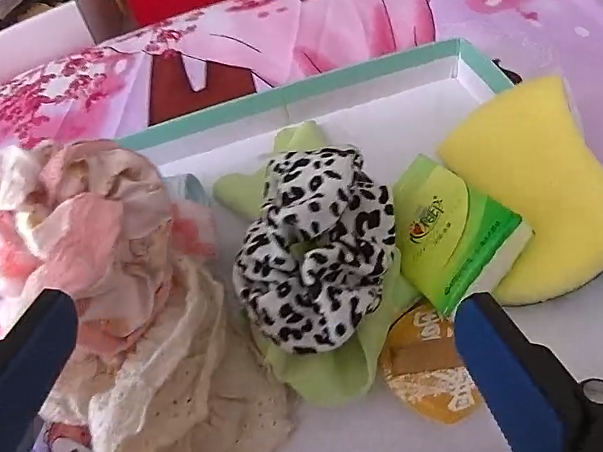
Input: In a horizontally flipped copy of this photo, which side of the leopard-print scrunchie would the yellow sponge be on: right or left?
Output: left
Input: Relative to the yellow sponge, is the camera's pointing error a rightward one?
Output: no
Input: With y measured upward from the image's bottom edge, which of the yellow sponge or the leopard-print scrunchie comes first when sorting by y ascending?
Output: the leopard-print scrunchie
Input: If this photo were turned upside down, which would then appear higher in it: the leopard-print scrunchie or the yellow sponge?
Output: the leopard-print scrunchie
